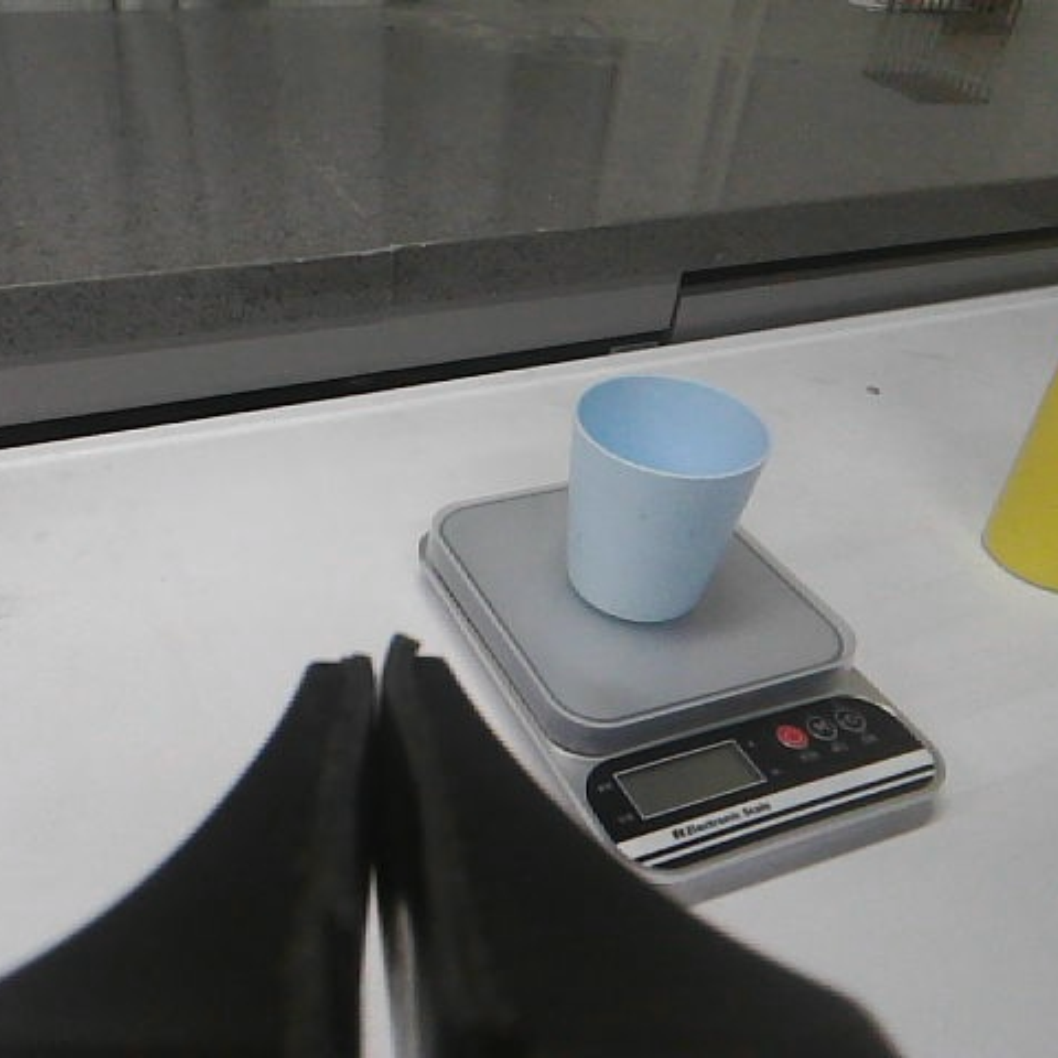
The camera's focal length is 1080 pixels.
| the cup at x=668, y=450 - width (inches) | 2.6 |
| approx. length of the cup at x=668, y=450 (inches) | 4.0 |
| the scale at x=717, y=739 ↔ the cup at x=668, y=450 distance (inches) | 4.7 |
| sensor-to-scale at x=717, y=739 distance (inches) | 16.5 |
